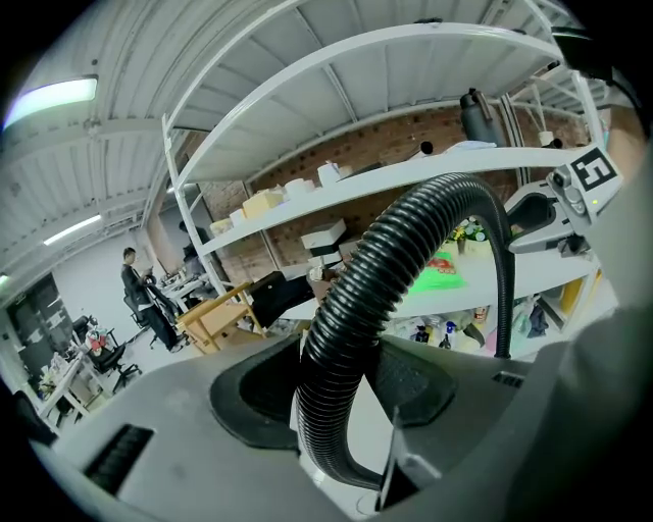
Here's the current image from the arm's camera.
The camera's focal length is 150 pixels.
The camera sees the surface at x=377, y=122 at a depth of 73.0 cm.
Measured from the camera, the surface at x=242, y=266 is 161.2 cm away.
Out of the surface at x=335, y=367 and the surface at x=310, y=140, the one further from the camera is the surface at x=310, y=140.
